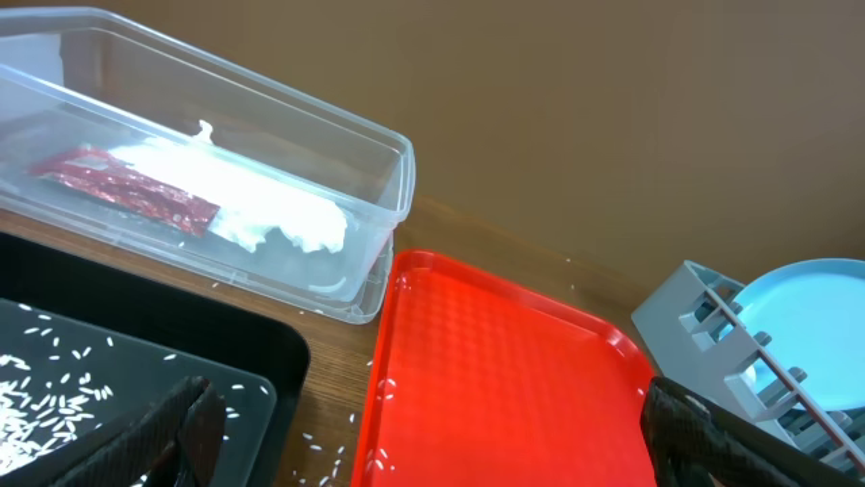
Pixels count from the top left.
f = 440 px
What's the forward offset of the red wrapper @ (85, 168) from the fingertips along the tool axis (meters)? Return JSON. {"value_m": 0.223}
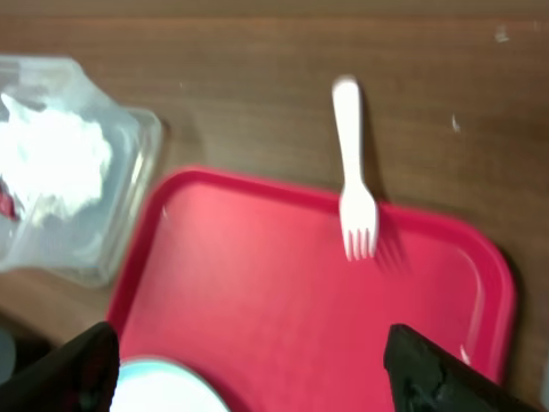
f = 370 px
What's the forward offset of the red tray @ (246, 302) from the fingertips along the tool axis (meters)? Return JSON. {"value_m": 0.177}
